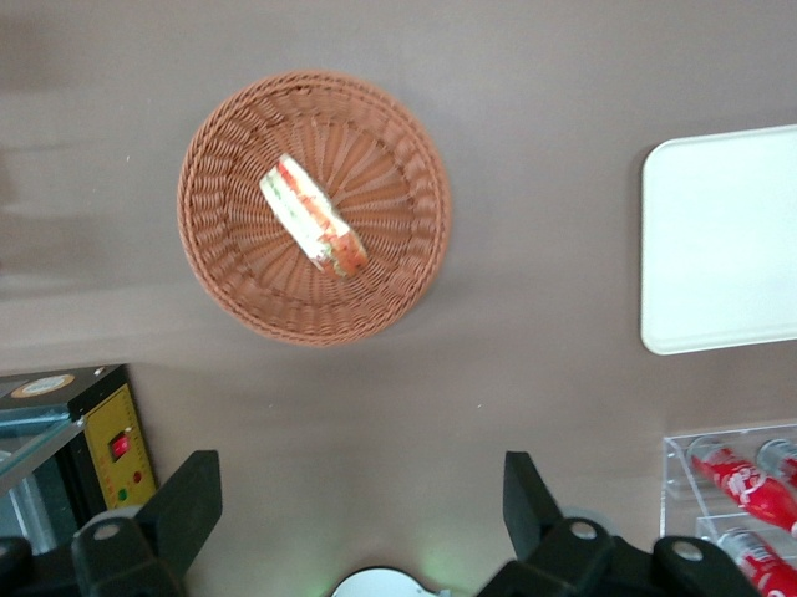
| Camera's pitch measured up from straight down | 14 deg |
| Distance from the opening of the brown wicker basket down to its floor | 4.5 cm |
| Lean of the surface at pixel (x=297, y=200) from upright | 46 deg |
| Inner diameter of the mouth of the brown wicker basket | 27.5 cm |
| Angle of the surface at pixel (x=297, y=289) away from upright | 86 deg |
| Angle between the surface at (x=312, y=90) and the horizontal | 55 deg |
